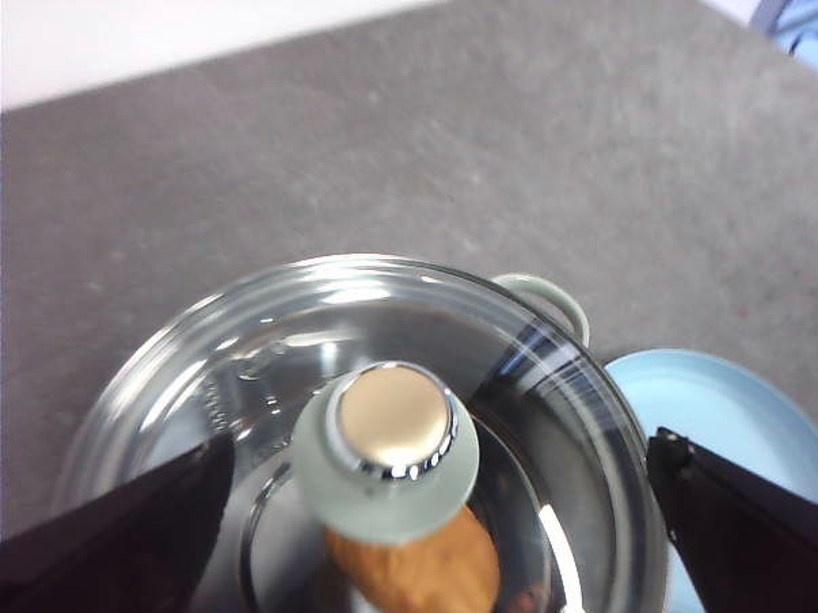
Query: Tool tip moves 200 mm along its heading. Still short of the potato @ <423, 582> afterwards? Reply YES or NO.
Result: NO.
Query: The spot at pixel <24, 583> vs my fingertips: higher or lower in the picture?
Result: Lower.
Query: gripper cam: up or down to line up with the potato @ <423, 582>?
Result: Down.
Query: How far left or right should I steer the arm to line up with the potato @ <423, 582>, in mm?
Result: 9 mm to the left.
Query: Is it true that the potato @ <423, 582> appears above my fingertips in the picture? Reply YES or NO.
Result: NO.
